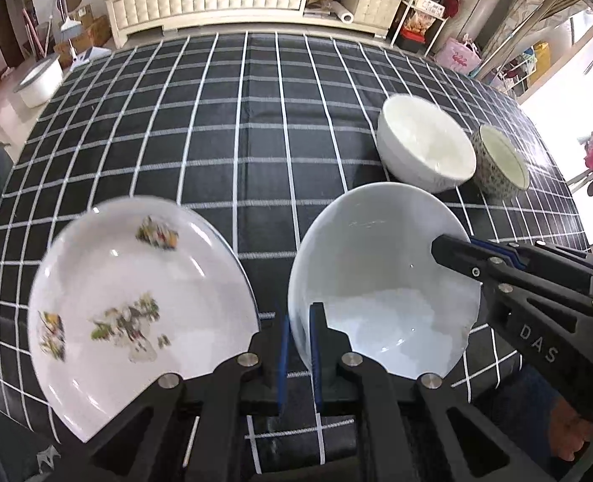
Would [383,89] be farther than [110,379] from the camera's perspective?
Yes

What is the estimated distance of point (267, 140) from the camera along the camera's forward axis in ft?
0.813

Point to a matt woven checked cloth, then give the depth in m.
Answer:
[232, 148], 0.238 m

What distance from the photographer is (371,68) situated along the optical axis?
1.121ft

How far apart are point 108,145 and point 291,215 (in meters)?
0.227

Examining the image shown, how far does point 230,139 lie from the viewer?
0.243 m

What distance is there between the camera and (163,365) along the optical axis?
0.141 meters

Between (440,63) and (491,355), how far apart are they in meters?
1.957

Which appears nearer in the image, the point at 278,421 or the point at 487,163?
the point at 278,421

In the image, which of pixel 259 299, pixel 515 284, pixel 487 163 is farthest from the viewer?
pixel 487 163

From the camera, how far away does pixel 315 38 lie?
1.166ft

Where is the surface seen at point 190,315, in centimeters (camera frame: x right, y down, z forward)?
(-7.1, 5.0, 15.7)

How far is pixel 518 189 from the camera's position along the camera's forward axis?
0.223 m

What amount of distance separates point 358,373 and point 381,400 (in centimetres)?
1.3

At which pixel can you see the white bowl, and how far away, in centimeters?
(425,148), 26.6 centimeters

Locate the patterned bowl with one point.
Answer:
(500, 161)

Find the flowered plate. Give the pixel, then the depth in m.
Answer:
(126, 295), 0.153 m

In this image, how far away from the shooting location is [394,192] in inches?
5.27

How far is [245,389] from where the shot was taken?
0.223 feet

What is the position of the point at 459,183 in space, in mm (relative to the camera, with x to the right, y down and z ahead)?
(157, -55, 208)

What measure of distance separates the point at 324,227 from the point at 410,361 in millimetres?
100

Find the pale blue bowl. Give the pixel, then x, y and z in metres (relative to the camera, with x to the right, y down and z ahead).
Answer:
(383, 278), at (0.054, 0.023, 0.153)
